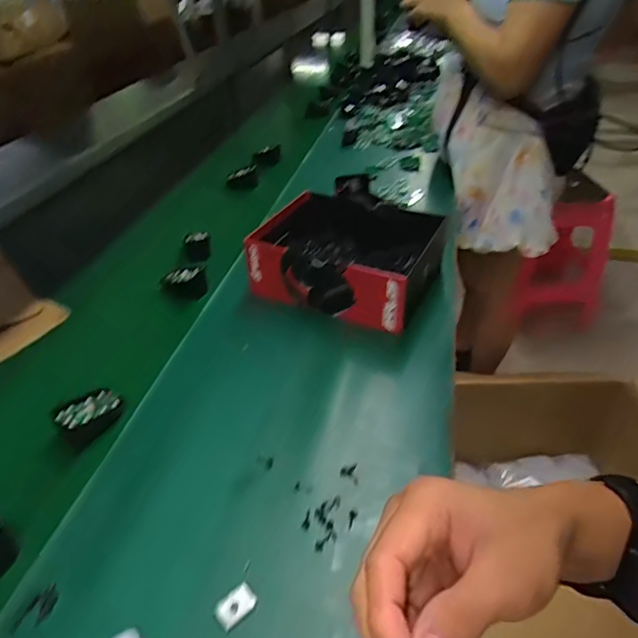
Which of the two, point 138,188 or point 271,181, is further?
point 138,188

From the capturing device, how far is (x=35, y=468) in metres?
0.655

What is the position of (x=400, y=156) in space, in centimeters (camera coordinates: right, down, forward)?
(19.6, -39.0, 119.6)

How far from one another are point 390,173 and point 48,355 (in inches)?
31.17

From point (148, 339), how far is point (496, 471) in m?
0.804

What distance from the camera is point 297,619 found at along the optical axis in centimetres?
39.4

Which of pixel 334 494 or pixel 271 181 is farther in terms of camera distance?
pixel 271 181

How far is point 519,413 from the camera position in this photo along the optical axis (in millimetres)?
1062

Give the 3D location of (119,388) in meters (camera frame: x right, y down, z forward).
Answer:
(-0.274, 0.096, 0.685)

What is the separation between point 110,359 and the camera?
68.2 centimetres

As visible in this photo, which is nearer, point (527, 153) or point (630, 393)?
point (527, 153)

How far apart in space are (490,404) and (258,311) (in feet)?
2.001

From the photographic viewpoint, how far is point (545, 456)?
3.614 ft

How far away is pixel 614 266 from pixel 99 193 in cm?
208.2

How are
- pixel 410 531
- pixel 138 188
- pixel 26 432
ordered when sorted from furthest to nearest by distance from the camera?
pixel 138 188 → pixel 26 432 → pixel 410 531

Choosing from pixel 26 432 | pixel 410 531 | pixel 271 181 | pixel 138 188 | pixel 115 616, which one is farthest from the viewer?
pixel 138 188

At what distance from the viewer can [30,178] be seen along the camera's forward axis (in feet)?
6.204

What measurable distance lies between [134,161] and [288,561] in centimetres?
163.3

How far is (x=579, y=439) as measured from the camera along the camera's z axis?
112.1 cm

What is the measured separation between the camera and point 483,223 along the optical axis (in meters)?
1.019

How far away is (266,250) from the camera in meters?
0.672

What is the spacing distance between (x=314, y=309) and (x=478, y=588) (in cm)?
48.2

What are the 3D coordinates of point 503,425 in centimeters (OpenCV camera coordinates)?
(40.1, 23.1, 108.1)
